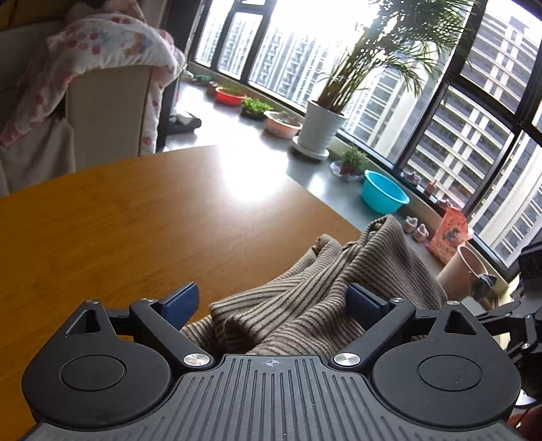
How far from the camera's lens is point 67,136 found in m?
0.466

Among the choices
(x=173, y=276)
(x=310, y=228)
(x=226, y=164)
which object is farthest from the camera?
(x=226, y=164)

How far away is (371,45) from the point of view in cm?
142.7

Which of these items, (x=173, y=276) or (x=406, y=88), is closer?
(x=173, y=276)

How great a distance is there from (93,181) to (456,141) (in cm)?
214.6

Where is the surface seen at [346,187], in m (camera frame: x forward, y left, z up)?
(1.836, -0.563, 0.245)

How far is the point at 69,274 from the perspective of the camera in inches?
6.17

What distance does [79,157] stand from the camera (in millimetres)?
533

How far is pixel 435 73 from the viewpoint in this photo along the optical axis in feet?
4.558

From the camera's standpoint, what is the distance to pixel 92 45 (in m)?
0.358

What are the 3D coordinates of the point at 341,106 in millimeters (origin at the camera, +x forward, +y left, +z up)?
(1713, -523, 849)

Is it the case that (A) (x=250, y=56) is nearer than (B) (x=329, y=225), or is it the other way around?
(B) (x=329, y=225)

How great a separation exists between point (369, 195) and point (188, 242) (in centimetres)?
165.2

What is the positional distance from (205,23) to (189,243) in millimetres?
3988

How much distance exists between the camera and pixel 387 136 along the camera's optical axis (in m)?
1.865

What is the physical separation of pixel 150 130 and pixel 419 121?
184.8 cm

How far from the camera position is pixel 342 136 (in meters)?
2.011

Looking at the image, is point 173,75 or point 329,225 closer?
point 329,225

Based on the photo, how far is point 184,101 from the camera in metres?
2.158

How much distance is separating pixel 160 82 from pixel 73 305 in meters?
0.674

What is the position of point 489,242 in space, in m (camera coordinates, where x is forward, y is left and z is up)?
(1.515, -1.789, -0.169)

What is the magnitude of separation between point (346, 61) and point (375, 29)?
374mm

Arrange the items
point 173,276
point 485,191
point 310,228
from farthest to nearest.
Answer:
point 485,191 → point 310,228 → point 173,276
